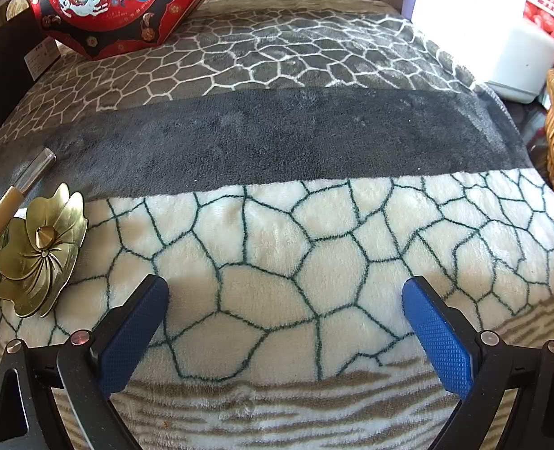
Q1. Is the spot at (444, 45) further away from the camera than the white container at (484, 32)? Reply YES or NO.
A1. YES

